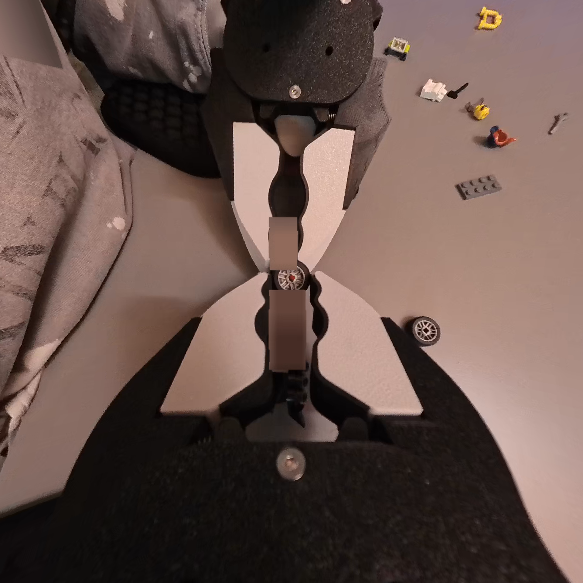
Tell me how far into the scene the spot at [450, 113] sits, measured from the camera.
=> 24.1 cm
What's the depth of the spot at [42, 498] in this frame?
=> 15.8 cm
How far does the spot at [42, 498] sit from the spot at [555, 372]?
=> 35.0 cm
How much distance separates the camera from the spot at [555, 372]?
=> 16.7 cm
